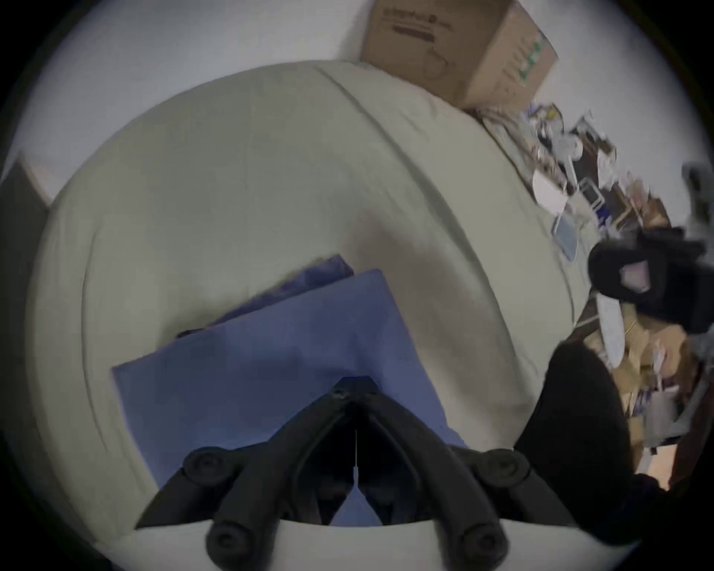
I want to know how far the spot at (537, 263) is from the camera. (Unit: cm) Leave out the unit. 23.4
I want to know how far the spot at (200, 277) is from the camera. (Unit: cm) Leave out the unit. 16.0
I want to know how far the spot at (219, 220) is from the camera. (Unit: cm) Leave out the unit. 18.4
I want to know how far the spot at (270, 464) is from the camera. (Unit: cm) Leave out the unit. 4.3
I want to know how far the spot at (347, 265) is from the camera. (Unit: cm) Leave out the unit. 18.1
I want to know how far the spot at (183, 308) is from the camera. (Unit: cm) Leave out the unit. 14.7
